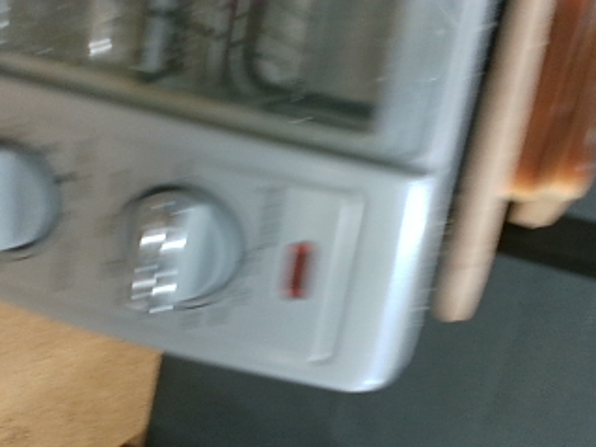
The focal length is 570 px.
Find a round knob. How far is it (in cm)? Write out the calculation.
Position in the image: (30, 207)
Endpoints: (29, 151), (29, 244)
Apparent size = 244 - 151 = 93 px
True size ≈ 3.0 cm
Distance from the camera = focal length * true size / apparent size = 570 * 3.0 / 93 = 18.4 cm
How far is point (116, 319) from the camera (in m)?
0.190
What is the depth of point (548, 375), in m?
0.472
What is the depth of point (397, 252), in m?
0.181
